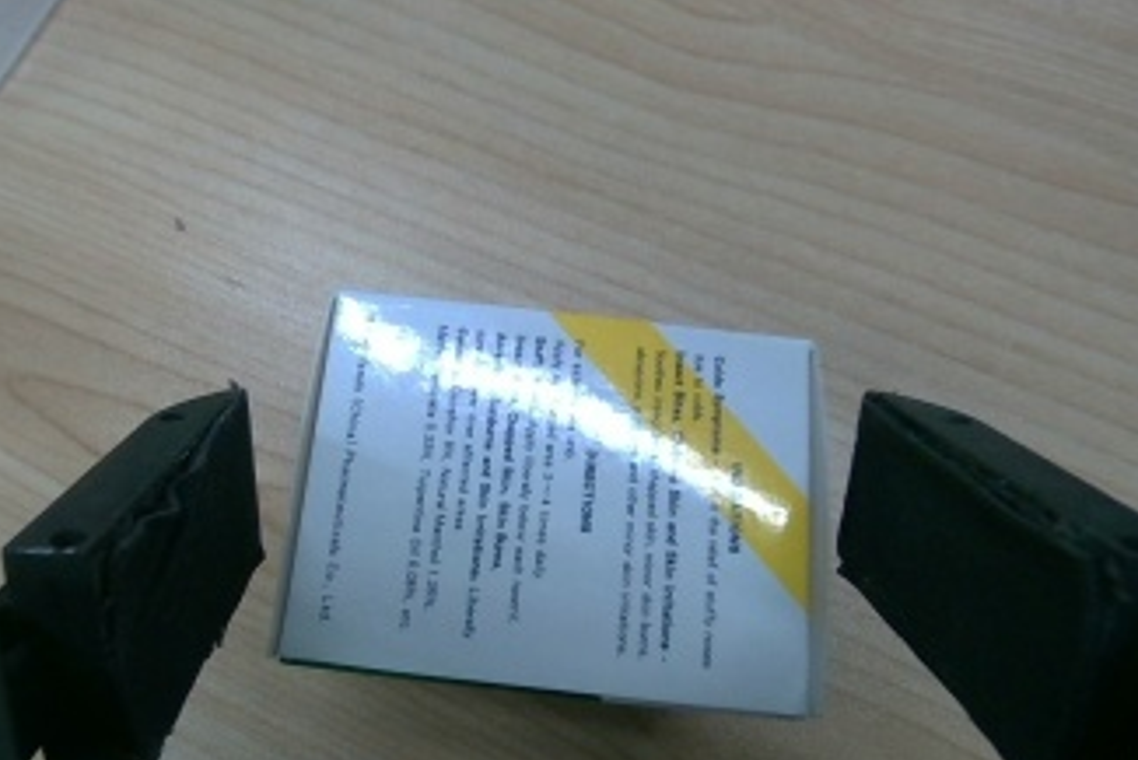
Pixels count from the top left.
Longest visible extent of the box located at (558, 516) in metres? Digits only.
=> 0.062
Please work out how wide the box located at (558, 516) is. Report lengths in metres. Digits only.
=> 0.044
Looking at this photo, what's the depth of the box located at (558, 516) in metres? Digits only.
=> 0.089
